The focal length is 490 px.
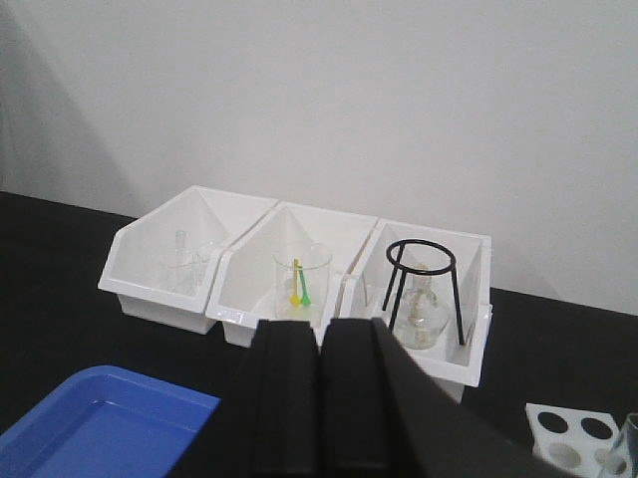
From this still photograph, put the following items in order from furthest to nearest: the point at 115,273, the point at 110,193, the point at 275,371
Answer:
the point at 110,193 → the point at 115,273 → the point at 275,371

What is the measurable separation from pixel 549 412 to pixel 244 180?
1.921 ft

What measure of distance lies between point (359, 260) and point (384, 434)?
52.8 cm

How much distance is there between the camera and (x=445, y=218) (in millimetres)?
754

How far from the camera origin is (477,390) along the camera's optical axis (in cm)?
56.7

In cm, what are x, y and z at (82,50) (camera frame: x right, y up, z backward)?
(-40.5, 30.2, -85.9)

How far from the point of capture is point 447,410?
7.9 centimetres

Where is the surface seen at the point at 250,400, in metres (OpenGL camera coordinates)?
(-0.011, -0.030, -0.085)

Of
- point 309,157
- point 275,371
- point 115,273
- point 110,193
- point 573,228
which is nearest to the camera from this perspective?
point 275,371

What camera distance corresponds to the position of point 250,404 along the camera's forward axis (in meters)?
0.084

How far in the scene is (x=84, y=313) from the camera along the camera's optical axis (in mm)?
683

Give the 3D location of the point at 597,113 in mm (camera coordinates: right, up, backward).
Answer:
(357, 142, -630)

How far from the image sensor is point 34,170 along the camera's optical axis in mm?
1016

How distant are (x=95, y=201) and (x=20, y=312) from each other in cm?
35.7

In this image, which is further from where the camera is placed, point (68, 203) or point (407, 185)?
point (68, 203)

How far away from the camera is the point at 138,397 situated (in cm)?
52.5

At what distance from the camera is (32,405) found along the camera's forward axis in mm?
536

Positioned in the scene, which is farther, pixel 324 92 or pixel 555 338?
pixel 324 92

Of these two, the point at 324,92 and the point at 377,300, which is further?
the point at 324,92

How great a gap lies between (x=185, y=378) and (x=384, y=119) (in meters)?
0.445

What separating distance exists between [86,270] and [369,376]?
784 mm

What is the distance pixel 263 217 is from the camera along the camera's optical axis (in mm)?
718

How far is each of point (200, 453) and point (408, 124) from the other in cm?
68.5
